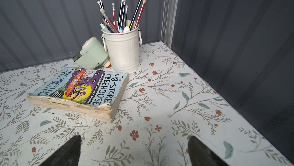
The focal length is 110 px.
**My fingers vs the paperback book seen at x=79, y=88: how far apart, left to right?**
left: 13.1 centimeters

**The pencil pot seen at x=122, y=52 sits on which side of the fingers, left or right?**
left

**My hand camera: how far up or down to the pencil pot seen at x=122, y=52 from my aim?**
up: 2.1 centimeters

**In the direction the fingers point, how far is the pencil pot seen at x=122, y=52 ahead of the jaws?**
around 22.2 centimeters

